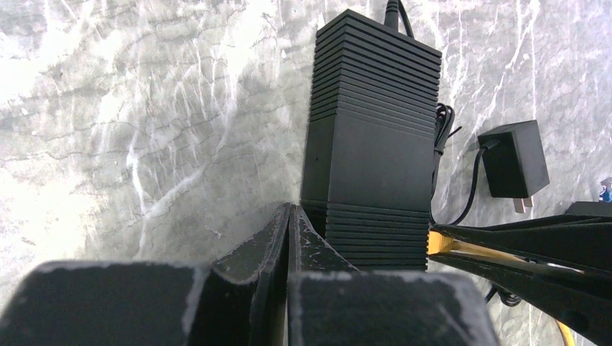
Question: I'd like the distance from the camera to the spot at pixel (x=79, y=31).
A: 23.1 cm B: 11.7 cm
Answer: B

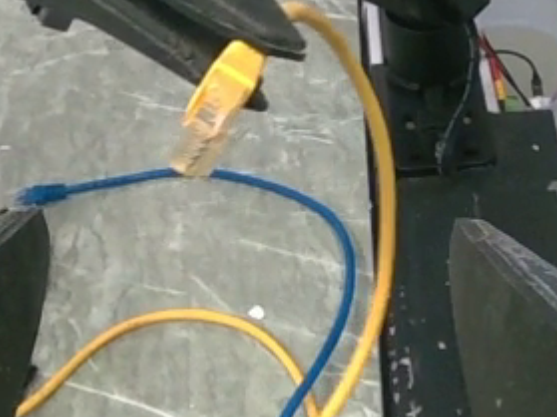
Question: I'd like the distance from the camera to the spot at pixel (x=78, y=10).
A: 10.5 cm B: 5.8 cm C: 19.1 cm D: 34.6 cm
Answer: C

